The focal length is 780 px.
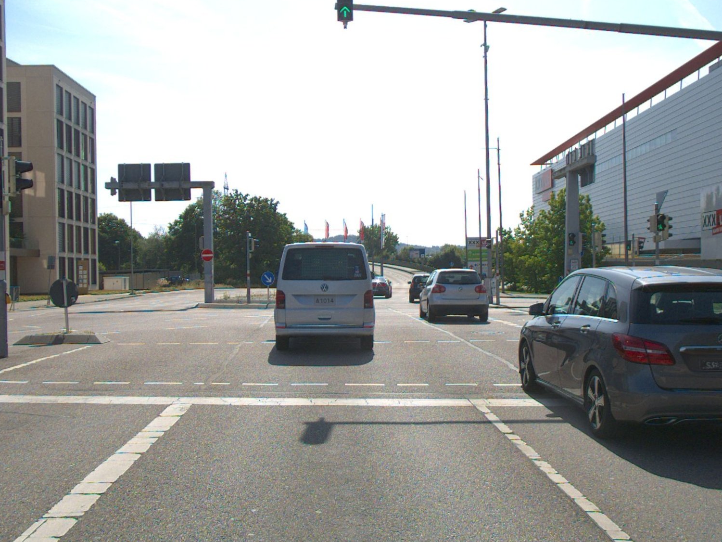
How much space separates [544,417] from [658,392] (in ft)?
6.74

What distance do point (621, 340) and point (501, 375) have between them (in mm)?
4594

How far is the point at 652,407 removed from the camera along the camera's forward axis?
6.31 m

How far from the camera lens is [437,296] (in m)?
21.5

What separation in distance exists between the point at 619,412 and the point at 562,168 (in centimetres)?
3041

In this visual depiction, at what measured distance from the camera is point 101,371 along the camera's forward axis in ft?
37.6

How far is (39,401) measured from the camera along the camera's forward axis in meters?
8.82

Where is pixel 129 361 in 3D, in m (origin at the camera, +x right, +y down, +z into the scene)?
(-3.78, 1.41, 12.62)

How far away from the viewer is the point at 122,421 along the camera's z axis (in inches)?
303

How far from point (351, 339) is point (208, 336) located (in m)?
5.42

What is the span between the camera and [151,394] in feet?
30.8

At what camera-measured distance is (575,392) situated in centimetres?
929

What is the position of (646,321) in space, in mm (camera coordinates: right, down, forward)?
(2431, 411, 6632)

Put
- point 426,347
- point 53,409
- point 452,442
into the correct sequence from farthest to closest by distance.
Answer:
point 426,347
point 53,409
point 452,442

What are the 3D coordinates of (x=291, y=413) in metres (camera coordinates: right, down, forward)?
(-0.74, 1.45, 8.25)

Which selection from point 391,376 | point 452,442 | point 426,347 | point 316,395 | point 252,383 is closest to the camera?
point 452,442

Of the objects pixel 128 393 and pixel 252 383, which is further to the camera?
pixel 252 383

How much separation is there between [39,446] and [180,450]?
4.15 feet

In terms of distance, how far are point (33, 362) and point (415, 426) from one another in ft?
24.3

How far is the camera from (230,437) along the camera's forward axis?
713cm

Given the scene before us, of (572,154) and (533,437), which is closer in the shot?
(533,437)

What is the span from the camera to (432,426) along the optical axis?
764 centimetres

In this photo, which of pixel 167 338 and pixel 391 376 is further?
pixel 167 338
